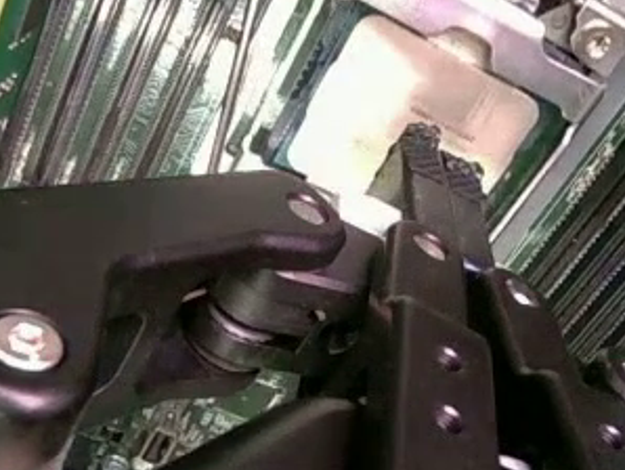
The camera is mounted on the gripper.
Q1. Depth reading at the surface at (600, 17) in cm?
A1. 16.3

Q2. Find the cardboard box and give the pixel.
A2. not in frame

